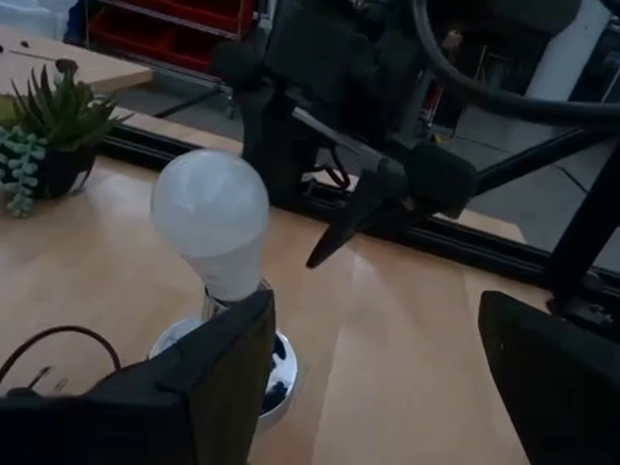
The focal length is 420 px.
Input: In this picture, how far from the camera is the bulb at pixel 211,212? (in centimeters)
Output: roughly 20.3cm
Input: How much extra depth does the point at 122,30 have over the point at 394,173? (in centimeters)
Output: roughly 287.7cm
Input: Please tell me the depth of the point at 490,394 as seen from the camera. (in centimeters)
Output: roughly 33.4cm
Input: So how much further back is the point at 404,426 than the point at 221,416, then? (in centimeters)
Output: roughly 21.6cm
Input: Using depth, how far is the point at 394,173 from the point at 404,426? (in centimeters)
Output: roughly 18.0cm
Input: Distance from camera to the point at 171,331: does it exceed 16cm?
Output: yes
Input: What is the depth value of the point at 101,353? (in centimeters)
Output: roughly 29.2cm
